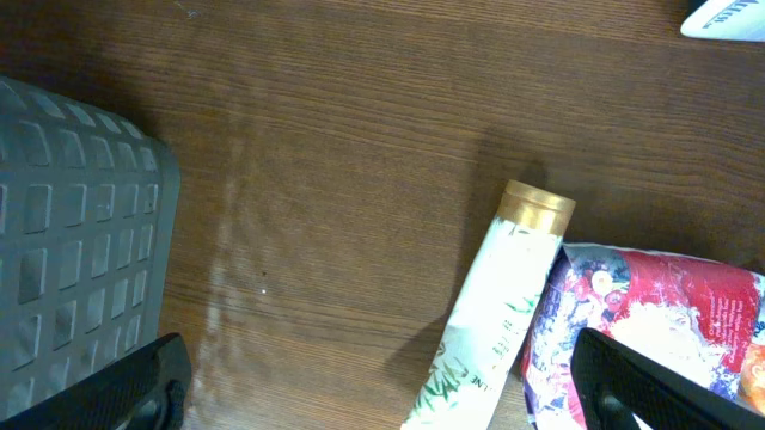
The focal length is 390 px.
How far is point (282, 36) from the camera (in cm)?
31.2
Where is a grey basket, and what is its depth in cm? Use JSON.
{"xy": [89, 173], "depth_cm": 22.1}
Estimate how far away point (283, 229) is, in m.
0.33
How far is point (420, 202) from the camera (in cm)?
31.1
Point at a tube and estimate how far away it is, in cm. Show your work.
Pixel: (493, 312)
Edges: (457, 302), (525, 331)
Span in the image = √((525 − 457)² + (331 − 302)²) = 74 px
Real span ≈ 5.5 cm
Depth = focal length × real span / span in the image = 390 × 5.5 / 74 = 29.0 cm
